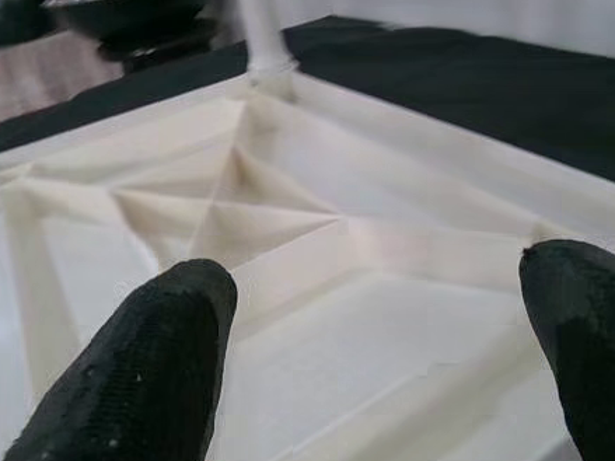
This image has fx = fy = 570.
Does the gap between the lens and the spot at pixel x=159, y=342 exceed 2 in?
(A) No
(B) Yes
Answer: B
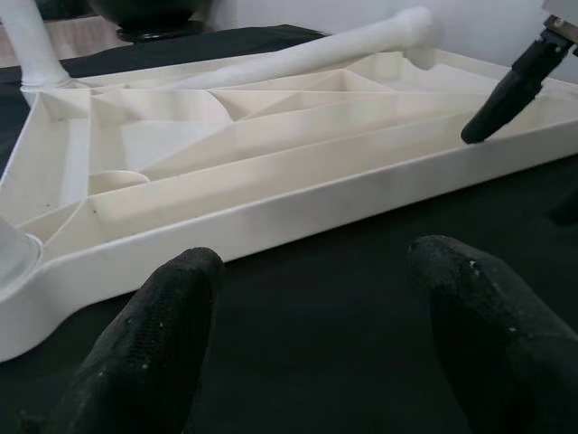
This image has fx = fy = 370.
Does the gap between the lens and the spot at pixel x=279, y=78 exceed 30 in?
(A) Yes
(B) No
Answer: B
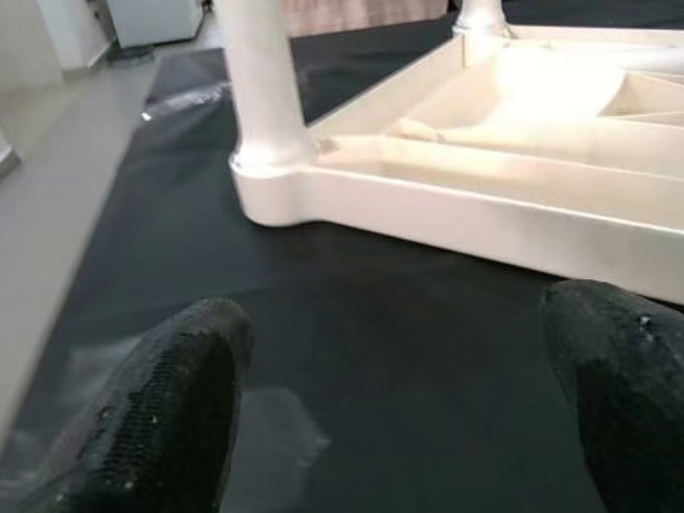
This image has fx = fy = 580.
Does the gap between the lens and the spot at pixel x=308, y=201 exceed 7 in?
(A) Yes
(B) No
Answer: A
